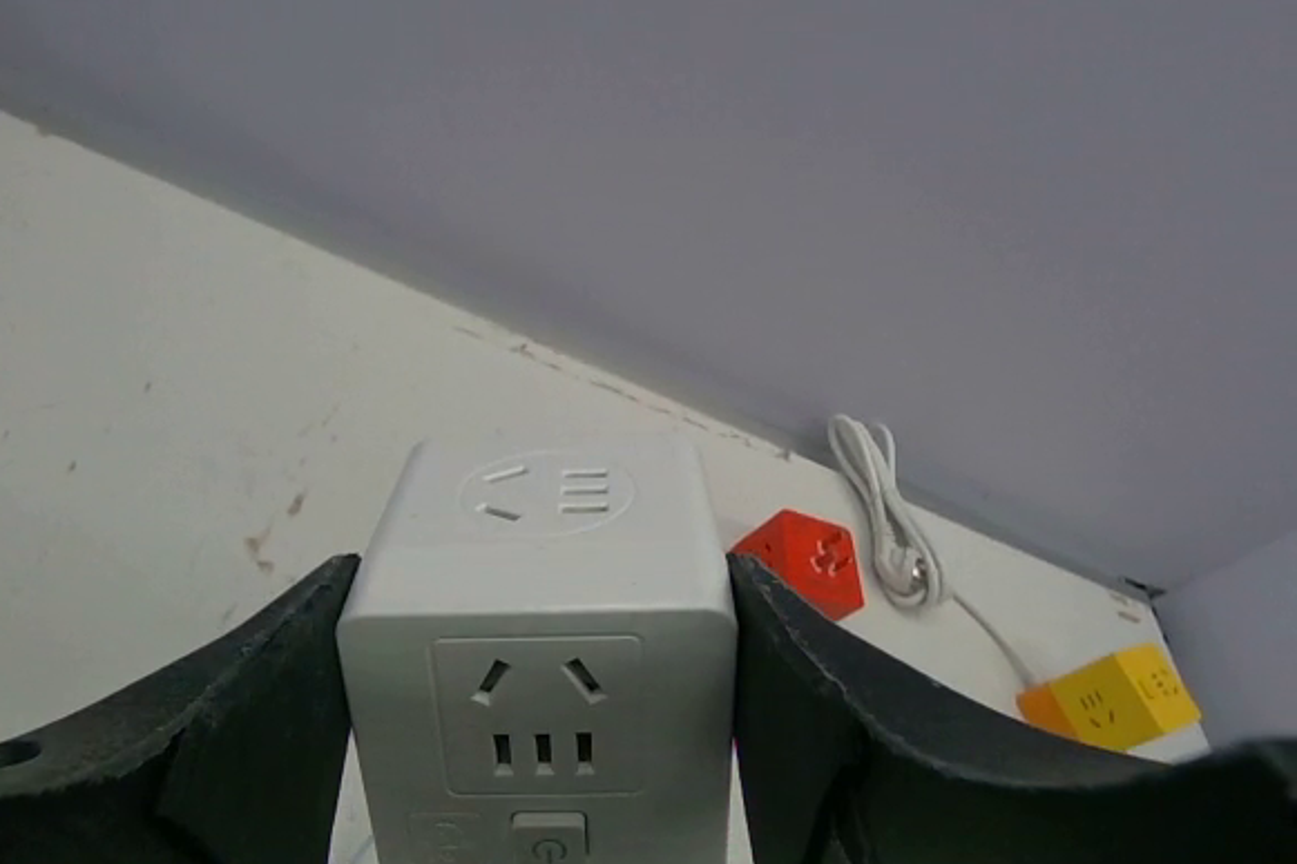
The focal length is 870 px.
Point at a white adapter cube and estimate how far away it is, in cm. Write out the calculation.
Location: (541, 624)
Edge pixels: (343, 669), (733, 659)
Size in pixels = sqrt((733 - 343)^2 + (669 - 659)^2) = 390 px
Real size ≈ 5.6 cm
Depth = focal length * real size / size in pixels = 870 * 5.6 / 390 = 12.5 cm
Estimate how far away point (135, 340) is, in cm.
47.7
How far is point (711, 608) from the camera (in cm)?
12.4
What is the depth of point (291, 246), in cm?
57.6
